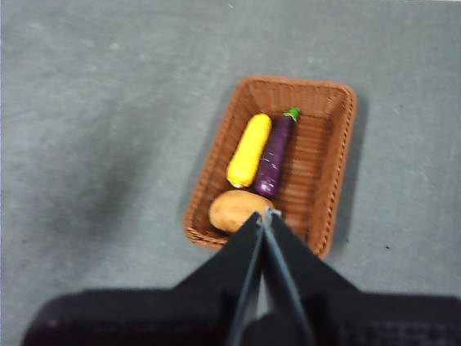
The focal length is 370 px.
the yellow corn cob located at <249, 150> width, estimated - 1.5 inches
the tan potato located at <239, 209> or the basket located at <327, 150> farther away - the basket
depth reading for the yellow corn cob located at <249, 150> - 21.1 inches
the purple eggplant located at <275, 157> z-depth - 20.8 inches
